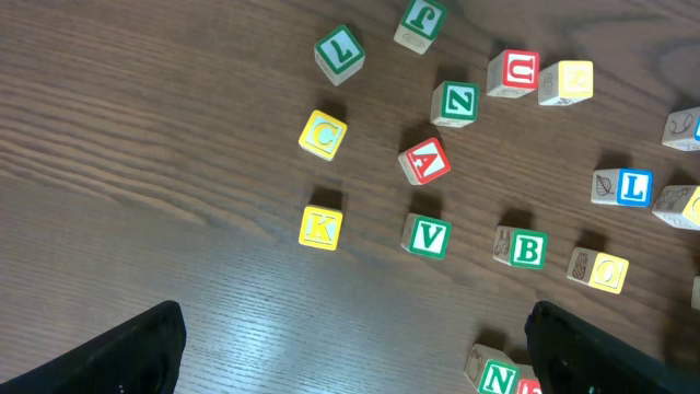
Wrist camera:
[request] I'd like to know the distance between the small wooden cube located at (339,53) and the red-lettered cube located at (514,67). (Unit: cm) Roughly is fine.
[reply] Approx. 14 cm.
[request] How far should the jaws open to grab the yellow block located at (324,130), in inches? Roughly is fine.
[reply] Approx. 1 in.
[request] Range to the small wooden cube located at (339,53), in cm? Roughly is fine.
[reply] Approx. 28 cm.
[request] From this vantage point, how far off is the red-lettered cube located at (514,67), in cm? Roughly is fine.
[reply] Approx. 29 cm.
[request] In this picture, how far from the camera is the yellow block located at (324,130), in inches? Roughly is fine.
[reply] Approx. 11 in.
